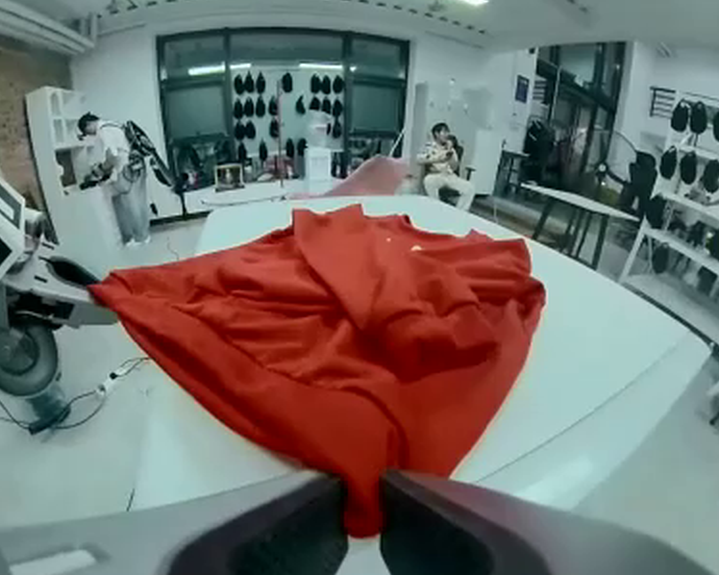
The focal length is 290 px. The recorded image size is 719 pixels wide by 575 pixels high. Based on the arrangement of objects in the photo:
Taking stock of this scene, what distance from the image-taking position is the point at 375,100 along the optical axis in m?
4.155

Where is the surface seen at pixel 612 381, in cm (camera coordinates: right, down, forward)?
(22.8, 7.7, 20.0)

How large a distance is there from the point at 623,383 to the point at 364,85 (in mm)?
4936

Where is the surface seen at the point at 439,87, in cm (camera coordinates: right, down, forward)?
(108.8, -282.6, 365.6)

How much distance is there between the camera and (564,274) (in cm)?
40.4

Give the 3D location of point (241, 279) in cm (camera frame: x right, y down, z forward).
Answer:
(-11.6, -0.9, 27.5)

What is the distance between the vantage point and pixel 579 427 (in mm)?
162

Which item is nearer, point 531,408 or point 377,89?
point 531,408

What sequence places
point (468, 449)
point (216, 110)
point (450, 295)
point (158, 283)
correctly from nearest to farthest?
point (468, 449), point (450, 295), point (158, 283), point (216, 110)

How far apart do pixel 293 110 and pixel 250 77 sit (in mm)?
746

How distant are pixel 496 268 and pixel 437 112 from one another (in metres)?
4.394

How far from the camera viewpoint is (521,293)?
0.277 metres

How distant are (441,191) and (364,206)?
330.3 centimetres

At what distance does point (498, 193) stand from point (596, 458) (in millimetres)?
5519

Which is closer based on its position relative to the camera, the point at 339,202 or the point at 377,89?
the point at 339,202

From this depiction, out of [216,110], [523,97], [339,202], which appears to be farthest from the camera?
[523,97]

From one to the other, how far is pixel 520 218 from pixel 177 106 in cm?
487.6

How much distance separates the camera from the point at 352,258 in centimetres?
33.5

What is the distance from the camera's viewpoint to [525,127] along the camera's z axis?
4.641 m

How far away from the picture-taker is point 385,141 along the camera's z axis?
4.463 m

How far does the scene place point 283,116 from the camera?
3.881 metres

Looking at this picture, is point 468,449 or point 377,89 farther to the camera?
point 377,89

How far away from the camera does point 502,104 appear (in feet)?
14.031
